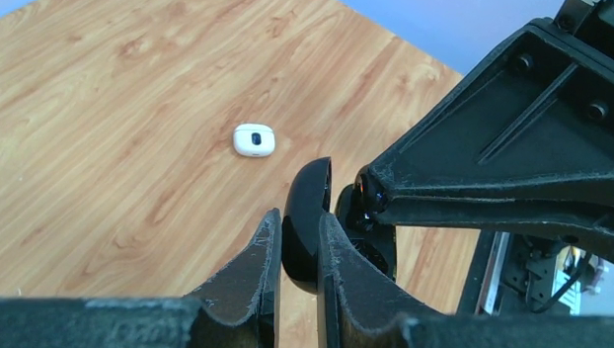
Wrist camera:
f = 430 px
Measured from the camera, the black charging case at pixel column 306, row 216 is 0.141 m away.
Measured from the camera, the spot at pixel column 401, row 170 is 0.143 m away.
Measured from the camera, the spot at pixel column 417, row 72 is 0.751 m away.
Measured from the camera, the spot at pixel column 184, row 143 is 0.540 m away.
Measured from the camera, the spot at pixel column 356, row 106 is 0.663 m away.
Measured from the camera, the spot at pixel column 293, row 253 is 0.135 m away.
